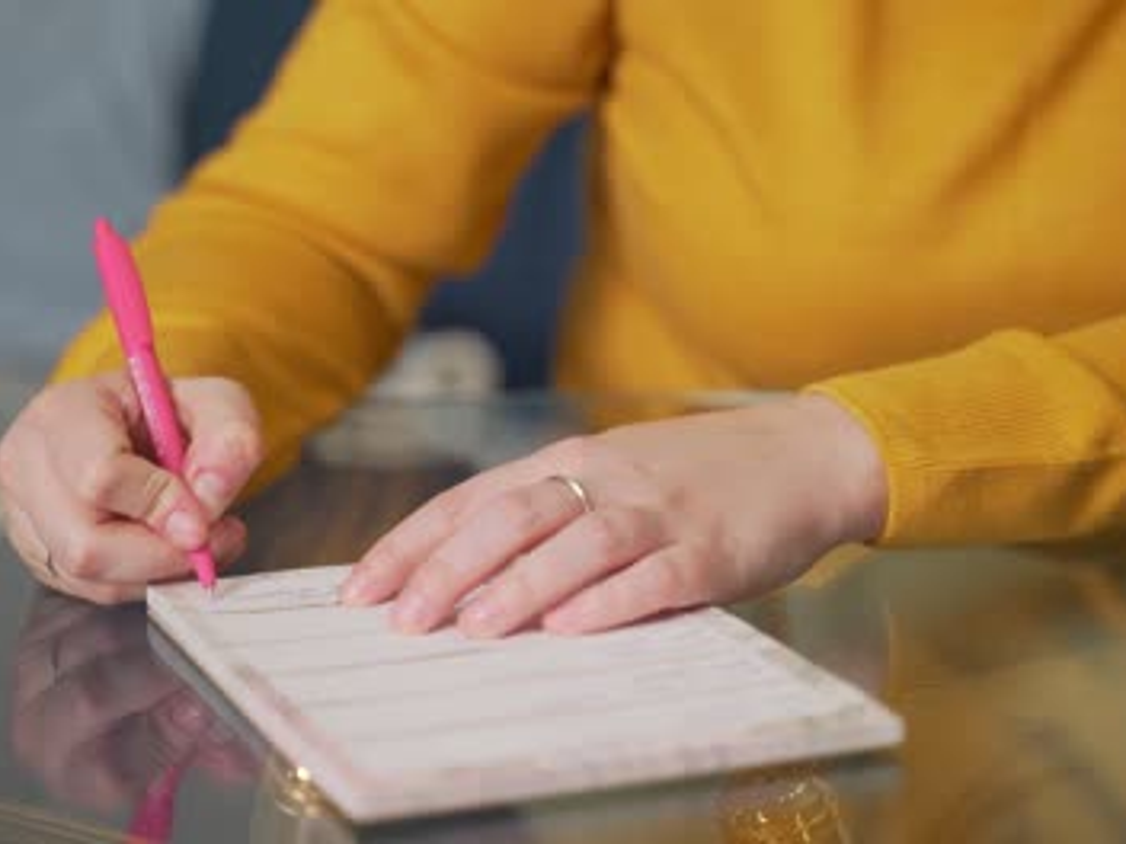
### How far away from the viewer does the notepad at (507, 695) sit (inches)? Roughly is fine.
Estimated at 39 in.

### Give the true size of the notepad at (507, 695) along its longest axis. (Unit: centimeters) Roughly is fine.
Approximately 24 cm.

